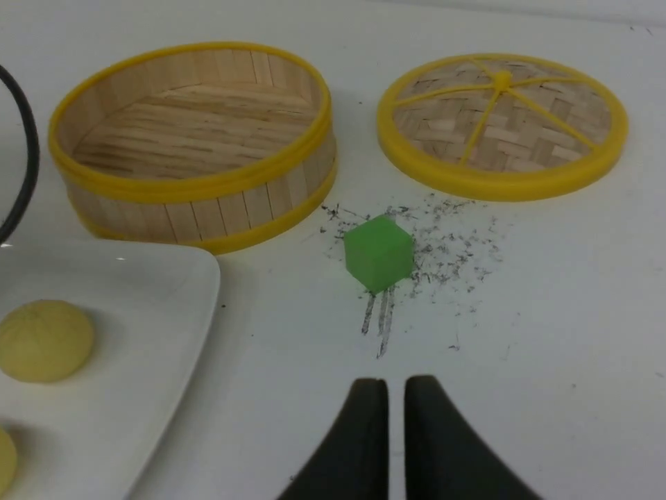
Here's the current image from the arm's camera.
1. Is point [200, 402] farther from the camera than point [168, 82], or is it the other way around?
point [168, 82]
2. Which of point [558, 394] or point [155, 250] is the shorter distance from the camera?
point [558, 394]
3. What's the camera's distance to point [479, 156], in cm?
51.0 centimeters
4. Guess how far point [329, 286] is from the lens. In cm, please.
44.5 centimeters
